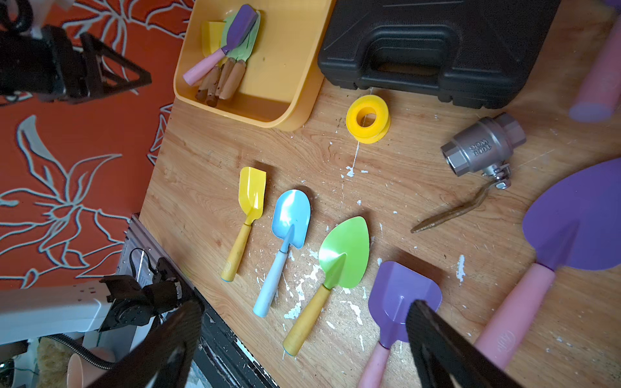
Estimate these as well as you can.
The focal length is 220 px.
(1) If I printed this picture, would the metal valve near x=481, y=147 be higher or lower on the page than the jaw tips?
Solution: Higher
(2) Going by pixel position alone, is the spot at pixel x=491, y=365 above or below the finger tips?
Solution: Below
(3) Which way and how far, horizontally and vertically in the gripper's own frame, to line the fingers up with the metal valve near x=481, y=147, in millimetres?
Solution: Right 179 mm and up 24 mm
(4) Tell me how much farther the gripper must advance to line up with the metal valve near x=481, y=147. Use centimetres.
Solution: 15.5 cm
